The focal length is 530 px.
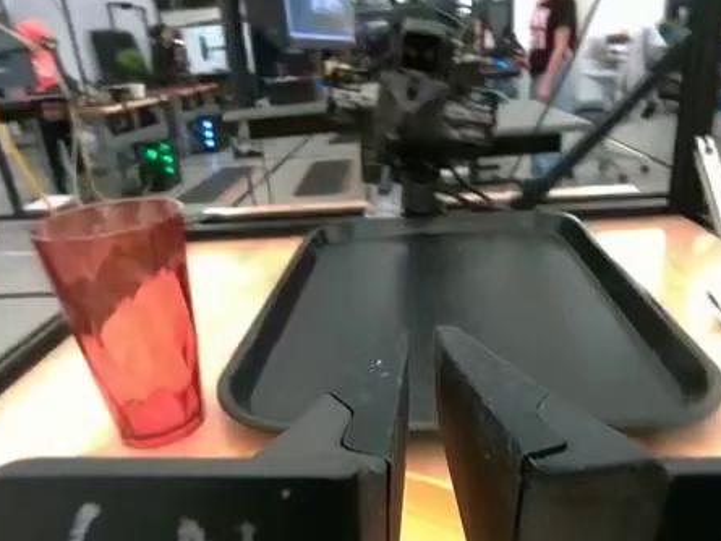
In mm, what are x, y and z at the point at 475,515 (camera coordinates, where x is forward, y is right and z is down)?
(79, 18, 37)

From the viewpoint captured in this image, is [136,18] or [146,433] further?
[136,18]

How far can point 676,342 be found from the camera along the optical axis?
387mm

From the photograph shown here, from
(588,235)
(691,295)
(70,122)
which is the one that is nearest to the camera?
(691,295)

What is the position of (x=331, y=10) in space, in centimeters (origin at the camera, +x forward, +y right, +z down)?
(136.5, -7.5, -68.0)

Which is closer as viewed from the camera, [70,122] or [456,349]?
[456,349]

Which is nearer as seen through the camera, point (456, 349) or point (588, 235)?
point (456, 349)

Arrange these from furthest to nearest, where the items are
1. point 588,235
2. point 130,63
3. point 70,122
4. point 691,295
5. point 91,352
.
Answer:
point 130,63, point 70,122, point 588,235, point 691,295, point 91,352

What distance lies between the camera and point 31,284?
342.6 cm

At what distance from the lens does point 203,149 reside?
6380 mm

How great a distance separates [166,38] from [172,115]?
2.639ft

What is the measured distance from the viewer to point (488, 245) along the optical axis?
2.239 ft

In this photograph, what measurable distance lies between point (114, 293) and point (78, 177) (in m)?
5.16

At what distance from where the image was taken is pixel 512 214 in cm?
71.8

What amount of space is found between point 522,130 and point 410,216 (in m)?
0.53

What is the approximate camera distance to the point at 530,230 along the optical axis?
2.320 ft

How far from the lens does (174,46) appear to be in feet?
18.39

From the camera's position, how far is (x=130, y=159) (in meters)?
5.31

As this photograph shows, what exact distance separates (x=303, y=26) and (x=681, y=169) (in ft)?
2.83

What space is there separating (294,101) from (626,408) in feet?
3.45

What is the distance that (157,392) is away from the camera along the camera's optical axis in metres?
0.36

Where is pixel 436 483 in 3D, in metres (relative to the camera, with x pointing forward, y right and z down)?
(0.316, 0.046, 0.129)

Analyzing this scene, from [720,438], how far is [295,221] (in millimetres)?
622
